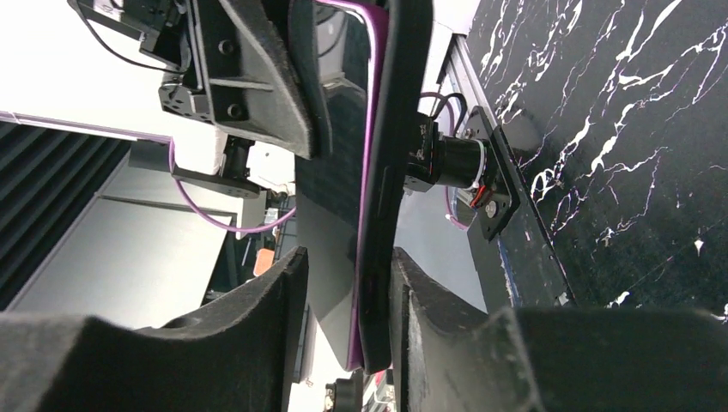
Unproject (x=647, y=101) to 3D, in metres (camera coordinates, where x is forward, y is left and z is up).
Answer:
(0.240, -0.184, 0.070)

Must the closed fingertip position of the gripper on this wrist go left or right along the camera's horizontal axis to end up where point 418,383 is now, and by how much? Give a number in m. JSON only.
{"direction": "right", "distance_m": 0.018}

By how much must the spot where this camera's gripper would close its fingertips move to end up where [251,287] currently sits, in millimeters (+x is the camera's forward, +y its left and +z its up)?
(-50, 23, -3)

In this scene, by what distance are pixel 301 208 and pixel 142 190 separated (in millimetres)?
3661

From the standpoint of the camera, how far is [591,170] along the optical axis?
282 millimetres

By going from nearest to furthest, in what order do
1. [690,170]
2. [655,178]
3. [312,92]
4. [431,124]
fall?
1. [312,92]
2. [690,170]
3. [655,178]
4. [431,124]

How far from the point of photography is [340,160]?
12.6 centimetres

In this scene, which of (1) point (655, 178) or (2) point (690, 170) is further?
(1) point (655, 178)

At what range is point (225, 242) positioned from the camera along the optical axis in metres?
3.118

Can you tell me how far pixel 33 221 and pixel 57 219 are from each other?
0.559 feet

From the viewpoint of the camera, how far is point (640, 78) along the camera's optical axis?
24.7 cm

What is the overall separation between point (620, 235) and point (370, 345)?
0.673 feet

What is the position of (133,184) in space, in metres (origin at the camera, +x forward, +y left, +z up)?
(3.287, 2.057, 0.229)

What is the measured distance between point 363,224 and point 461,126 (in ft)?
1.615

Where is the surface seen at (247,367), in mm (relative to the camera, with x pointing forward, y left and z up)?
(71, 23, -30)

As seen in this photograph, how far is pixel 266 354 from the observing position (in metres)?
0.086

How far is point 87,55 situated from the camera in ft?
2.268

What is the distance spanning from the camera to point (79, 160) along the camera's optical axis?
2935 mm

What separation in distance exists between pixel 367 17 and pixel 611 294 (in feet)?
0.810

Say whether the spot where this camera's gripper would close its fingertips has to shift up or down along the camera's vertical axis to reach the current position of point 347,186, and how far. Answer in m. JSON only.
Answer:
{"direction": "up", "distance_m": 0.025}

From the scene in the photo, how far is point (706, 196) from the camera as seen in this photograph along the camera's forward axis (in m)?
0.194

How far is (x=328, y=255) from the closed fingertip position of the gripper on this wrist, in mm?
7

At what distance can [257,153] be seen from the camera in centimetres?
52.5

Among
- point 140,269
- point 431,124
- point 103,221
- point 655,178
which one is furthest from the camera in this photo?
point 103,221

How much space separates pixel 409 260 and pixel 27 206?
134.95 inches

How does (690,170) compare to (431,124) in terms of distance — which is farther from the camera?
(431,124)

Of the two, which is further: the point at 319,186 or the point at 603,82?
the point at 603,82
